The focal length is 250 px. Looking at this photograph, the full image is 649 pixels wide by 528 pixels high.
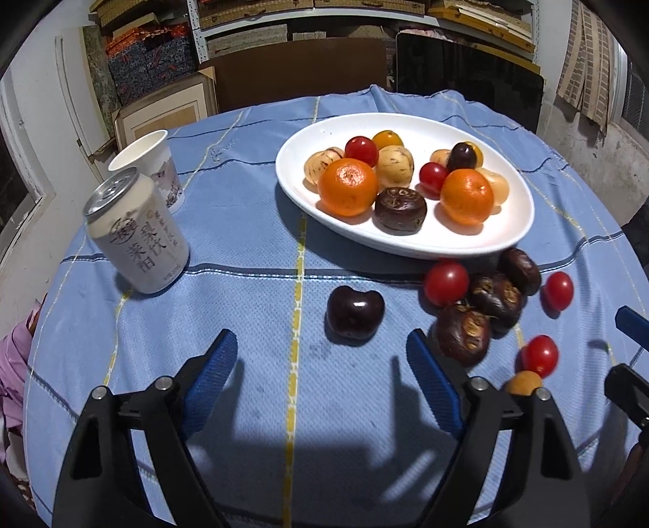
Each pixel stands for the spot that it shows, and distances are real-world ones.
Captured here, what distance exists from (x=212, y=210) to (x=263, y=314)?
13.3 centimetres

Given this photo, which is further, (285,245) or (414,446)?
(285,245)

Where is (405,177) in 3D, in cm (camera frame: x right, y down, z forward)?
(7.2, -7.7, 19.4)

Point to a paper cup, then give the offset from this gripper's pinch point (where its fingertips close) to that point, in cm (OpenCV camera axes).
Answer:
(152, 163), offset (-15.9, -13.4, 5.2)

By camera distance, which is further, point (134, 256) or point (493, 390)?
point (134, 256)

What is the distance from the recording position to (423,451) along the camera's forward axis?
100 mm

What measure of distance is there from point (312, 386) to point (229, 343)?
56 millimetres

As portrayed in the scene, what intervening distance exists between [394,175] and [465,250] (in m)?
0.096

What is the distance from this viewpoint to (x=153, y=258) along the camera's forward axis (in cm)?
15.2

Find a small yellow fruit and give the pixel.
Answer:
(523,382)

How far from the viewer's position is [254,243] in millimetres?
197

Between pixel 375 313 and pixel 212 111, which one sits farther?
pixel 212 111

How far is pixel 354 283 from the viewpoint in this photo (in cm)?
16.7

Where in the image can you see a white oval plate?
(515, 228)

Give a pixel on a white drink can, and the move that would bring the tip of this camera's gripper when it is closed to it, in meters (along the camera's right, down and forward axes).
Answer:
(136, 236), offset (-0.123, -0.056, 0.002)

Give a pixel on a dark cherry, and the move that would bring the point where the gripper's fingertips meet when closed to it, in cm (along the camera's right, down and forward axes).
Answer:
(355, 315), offset (1.9, -1.0, -0.1)

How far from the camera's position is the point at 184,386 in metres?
0.067

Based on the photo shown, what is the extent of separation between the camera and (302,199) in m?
0.169

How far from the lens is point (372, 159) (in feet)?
0.627

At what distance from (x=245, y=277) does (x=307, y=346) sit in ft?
0.232

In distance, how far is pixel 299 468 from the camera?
101mm

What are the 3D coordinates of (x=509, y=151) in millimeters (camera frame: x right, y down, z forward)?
(317, -196, 296)
